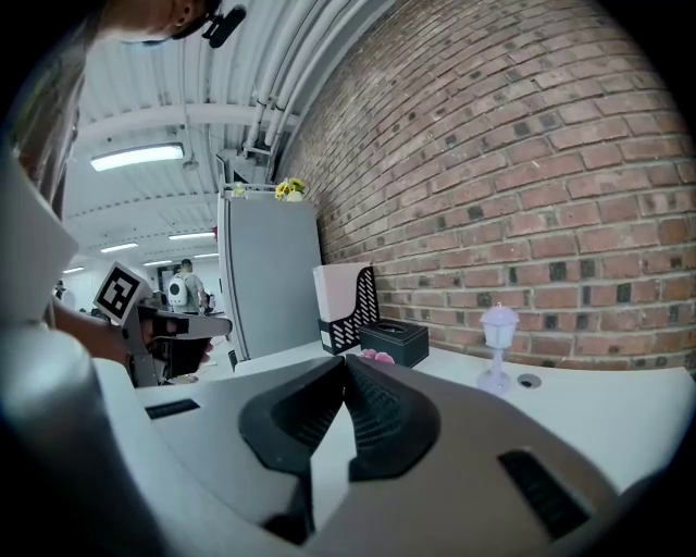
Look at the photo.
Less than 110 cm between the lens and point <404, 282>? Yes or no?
yes
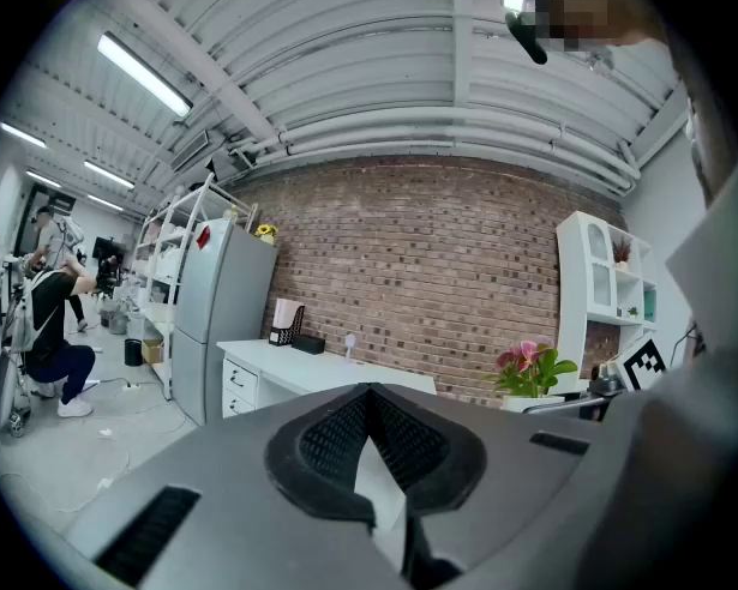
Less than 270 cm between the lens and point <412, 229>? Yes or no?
yes
